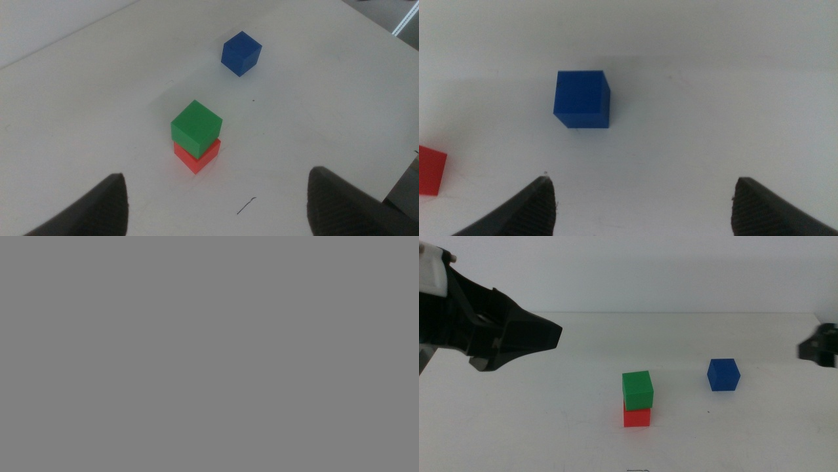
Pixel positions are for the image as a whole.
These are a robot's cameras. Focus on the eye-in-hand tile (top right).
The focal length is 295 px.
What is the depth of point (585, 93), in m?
0.303
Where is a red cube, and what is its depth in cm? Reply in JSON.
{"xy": [431, 170], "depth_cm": 32.8}
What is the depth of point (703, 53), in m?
0.363
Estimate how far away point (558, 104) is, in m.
0.301
